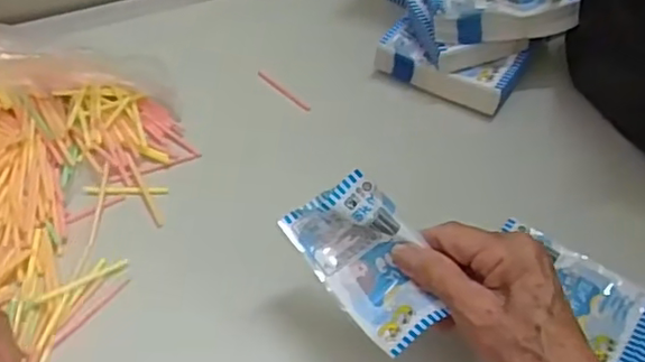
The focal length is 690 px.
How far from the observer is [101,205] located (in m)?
0.499

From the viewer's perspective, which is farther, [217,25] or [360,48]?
[217,25]

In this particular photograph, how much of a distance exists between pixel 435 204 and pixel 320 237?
19.5 cm

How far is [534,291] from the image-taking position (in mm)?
329

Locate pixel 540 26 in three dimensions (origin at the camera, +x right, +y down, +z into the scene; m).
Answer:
(0.158, -0.112, 0.487)

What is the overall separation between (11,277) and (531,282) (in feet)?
1.108

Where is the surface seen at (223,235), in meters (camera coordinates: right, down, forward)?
(-0.069, 0.038, 0.486)

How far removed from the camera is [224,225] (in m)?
0.490

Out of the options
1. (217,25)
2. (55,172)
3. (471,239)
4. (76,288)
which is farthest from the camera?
(217,25)

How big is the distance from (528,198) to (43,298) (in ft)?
1.119

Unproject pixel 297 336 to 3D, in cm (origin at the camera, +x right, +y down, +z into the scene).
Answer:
(-1.5, 9.8, 43.7)

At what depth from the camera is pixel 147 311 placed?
0.461 m

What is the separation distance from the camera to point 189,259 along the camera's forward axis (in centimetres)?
47.9

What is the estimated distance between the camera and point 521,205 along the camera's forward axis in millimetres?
510

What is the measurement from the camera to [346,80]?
56.4 centimetres

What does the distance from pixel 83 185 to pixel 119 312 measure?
0.345 ft

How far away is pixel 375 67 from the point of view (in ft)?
1.807

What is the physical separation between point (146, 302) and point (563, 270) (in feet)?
0.893

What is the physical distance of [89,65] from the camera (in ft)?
1.674

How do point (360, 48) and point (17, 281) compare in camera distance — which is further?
point (360, 48)

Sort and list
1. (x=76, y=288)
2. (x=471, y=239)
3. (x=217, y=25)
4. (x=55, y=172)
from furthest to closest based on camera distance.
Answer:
(x=217, y=25) > (x=55, y=172) > (x=76, y=288) > (x=471, y=239)

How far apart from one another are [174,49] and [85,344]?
298 millimetres

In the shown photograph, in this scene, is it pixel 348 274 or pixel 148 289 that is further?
pixel 148 289
